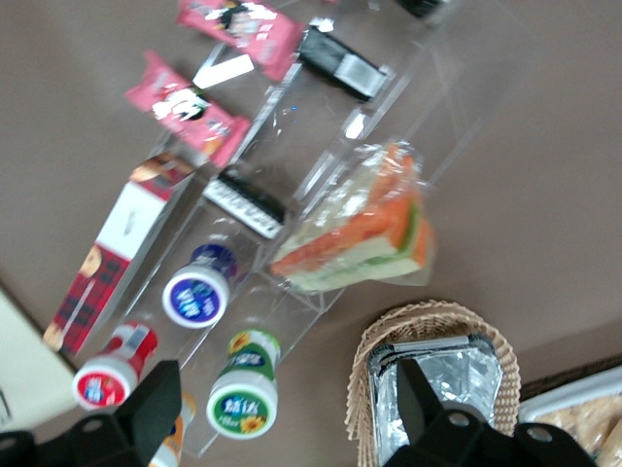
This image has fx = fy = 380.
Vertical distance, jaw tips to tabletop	33.4cm
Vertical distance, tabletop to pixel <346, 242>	23.1cm
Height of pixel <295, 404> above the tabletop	0.0cm
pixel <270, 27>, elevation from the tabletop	6.5cm
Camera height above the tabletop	46.4cm
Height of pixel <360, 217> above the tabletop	24.1cm
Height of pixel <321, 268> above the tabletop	20.0cm
